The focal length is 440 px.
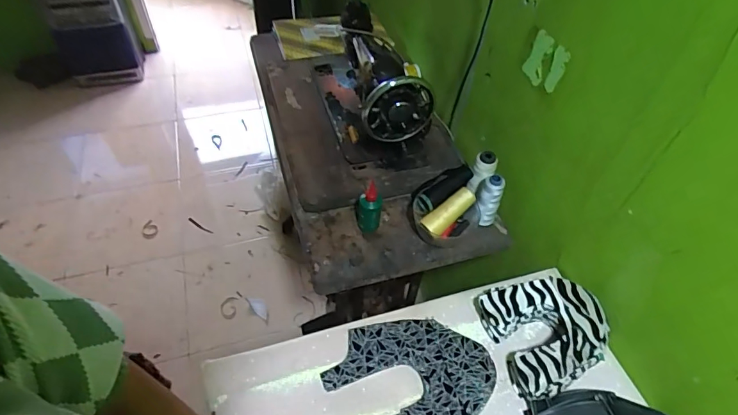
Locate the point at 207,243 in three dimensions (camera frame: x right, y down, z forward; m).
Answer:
(-0.606, 0.134, 1.672)

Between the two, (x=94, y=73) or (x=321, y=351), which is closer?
(x=321, y=351)

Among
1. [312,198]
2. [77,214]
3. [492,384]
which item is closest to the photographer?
[492,384]

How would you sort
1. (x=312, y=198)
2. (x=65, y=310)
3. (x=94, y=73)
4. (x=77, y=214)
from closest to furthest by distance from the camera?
1. (x=65, y=310)
2. (x=312, y=198)
3. (x=77, y=214)
4. (x=94, y=73)

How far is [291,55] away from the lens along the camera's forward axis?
1185 mm

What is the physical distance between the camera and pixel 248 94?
2.423 m

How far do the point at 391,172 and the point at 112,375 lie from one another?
2.154 ft

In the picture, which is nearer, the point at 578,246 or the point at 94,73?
the point at 578,246

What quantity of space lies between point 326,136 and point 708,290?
2.337 ft

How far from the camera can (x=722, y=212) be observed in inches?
19.52

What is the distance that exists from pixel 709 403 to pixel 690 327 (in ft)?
0.316

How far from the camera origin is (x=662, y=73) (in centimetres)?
53.2

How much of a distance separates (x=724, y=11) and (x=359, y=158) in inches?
24.52

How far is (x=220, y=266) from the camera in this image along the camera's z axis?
1.614m

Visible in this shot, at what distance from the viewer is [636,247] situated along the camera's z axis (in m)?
0.630

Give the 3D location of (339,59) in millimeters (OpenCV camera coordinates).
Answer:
(-75, -381, 1146)

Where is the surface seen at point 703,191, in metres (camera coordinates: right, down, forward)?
(0.386, -0.019, 0.513)

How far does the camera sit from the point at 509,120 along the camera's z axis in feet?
2.935

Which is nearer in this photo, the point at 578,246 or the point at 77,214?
the point at 578,246

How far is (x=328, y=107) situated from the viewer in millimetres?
1060

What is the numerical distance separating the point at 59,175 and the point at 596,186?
1.973 metres

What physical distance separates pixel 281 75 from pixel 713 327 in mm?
979

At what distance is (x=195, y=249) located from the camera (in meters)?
1.647
